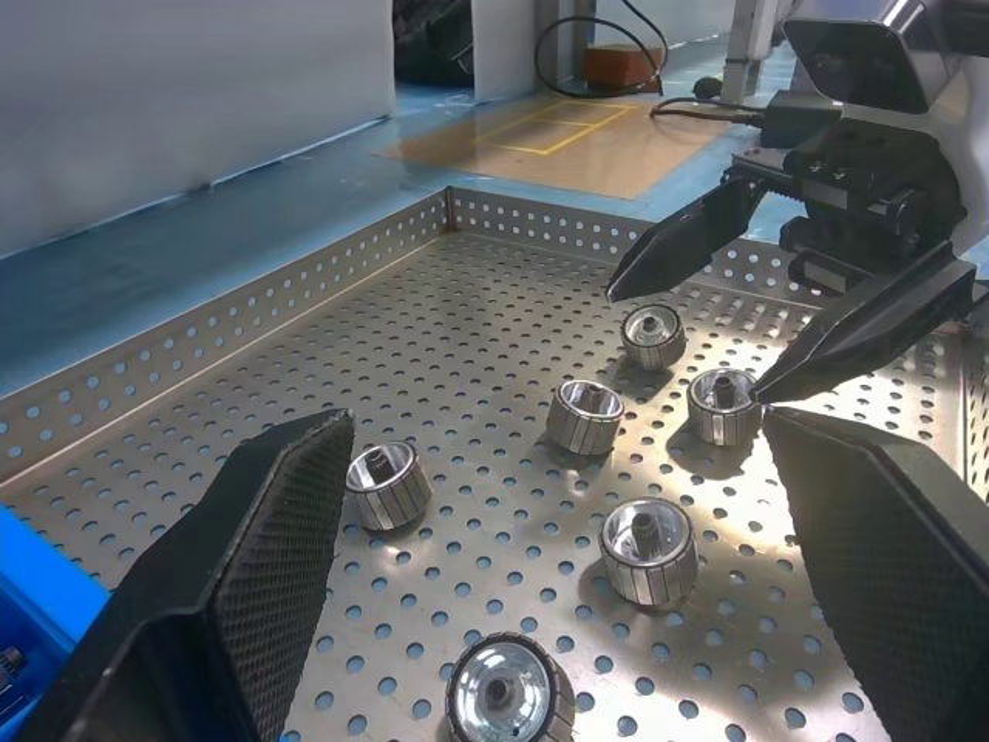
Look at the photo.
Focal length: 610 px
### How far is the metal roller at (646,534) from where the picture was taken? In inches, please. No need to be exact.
9 in

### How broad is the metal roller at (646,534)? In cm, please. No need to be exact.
3 cm

